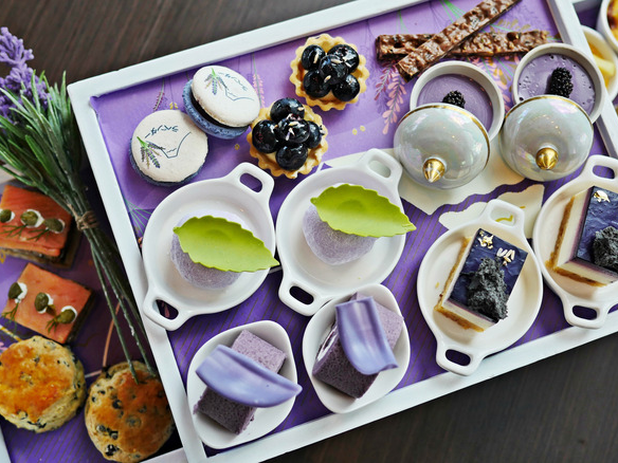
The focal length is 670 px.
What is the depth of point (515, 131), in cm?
41.3
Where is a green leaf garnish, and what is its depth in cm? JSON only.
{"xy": [223, 245], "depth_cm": 38.1}
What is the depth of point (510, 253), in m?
0.410
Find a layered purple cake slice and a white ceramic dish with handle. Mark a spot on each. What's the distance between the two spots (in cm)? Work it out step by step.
Layered purple cake slice: pixel (482, 281), depth ≈ 39.7 cm
White ceramic dish with handle: pixel (516, 303), depth ≈ 42.8 cm
Difference in the image plane ≈ 3.3 cm
Depth difference = 42.8 - 39.7 = 3.1 cm
Distance = √(difference in the image plane² + depth difference²) = √(3.3² + 3.1²) = 4.5 cm
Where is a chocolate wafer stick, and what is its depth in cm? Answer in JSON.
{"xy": [466, 48], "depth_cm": 44.9}
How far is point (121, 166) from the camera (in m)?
0.421
